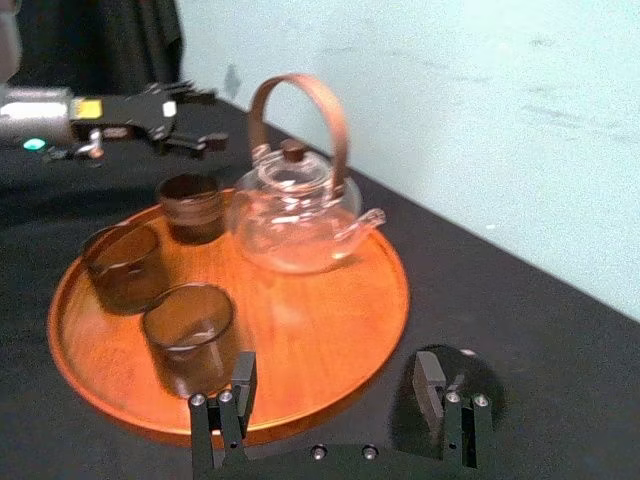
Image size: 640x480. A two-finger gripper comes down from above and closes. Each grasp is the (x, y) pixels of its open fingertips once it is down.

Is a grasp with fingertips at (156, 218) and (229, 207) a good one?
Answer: Yes

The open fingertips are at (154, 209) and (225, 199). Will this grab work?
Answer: Yes

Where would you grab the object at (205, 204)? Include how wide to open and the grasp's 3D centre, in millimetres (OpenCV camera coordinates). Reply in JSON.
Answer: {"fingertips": [[156, 219], [227, 202]], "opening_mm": 82, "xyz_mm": [-149, -41, 454]}

